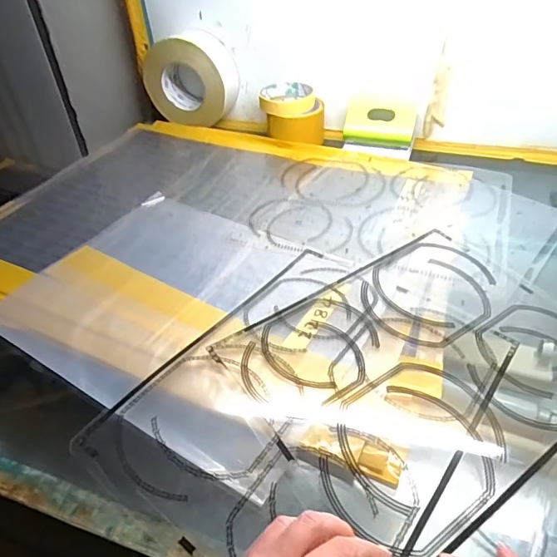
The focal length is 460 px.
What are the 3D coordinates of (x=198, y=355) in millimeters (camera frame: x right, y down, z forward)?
(-69, 66, 399)

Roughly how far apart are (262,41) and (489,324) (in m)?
0.55

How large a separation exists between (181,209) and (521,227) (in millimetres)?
407

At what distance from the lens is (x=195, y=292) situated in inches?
18.36

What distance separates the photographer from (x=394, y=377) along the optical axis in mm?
375

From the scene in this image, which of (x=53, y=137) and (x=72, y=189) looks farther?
(x=53, y=137)

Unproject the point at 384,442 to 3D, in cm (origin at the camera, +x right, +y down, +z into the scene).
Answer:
(7.7, 11.9, 33.6)

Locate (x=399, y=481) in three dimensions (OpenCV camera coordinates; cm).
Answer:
(8.5, 14.3, 32.7)

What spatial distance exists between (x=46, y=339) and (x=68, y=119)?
2.470 ft

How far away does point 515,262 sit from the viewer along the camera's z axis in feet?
1.58

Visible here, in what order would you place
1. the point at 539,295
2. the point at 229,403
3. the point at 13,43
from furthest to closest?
the point at 13,43, the point at 539,295, the point at 229,403

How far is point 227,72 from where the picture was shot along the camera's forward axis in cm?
75.5

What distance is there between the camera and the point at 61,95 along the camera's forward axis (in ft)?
3.18

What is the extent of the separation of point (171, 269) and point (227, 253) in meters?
0.06

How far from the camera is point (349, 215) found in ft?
1.84

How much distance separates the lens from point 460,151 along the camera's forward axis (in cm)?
70.6

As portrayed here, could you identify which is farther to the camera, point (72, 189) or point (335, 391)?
point (72, 189)

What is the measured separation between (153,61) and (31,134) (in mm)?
536

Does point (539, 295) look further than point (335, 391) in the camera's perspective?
Yes

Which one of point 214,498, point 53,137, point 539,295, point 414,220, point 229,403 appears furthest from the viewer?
point 53,137

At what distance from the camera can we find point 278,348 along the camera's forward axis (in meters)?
0.40

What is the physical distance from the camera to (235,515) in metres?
0.31

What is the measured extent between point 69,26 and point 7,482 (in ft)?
2.83
